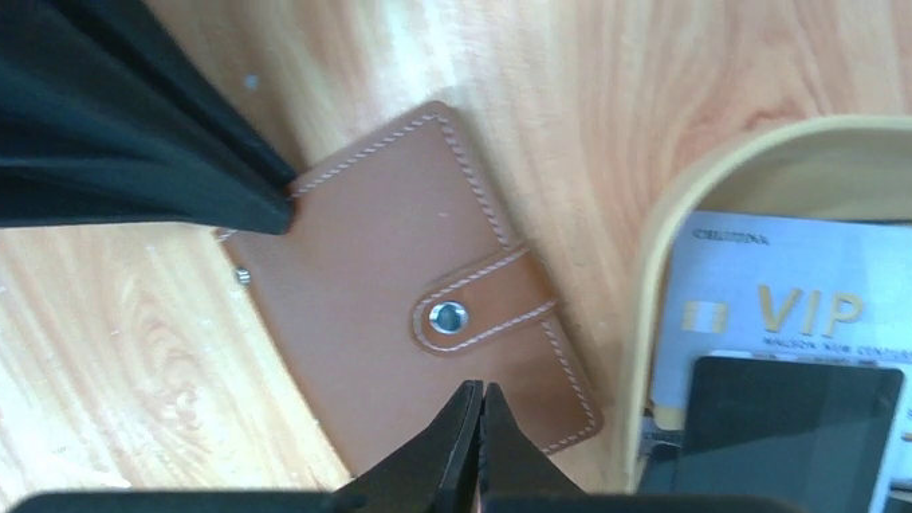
fingertips to the whitish printed card, forward component along the approach axis only, in centimeters? Reply in plain English. The whitish printed card lies ahead of the gripper tips, along the gripper axis, by 2.0 cm.
Compute the lateral displacement of the whitish printed card from the center of the fingertips. Give it in centimeters. Reply in plain English. Measured left/right from the fingertips, the whitish printed card sits 8.1 cm right.
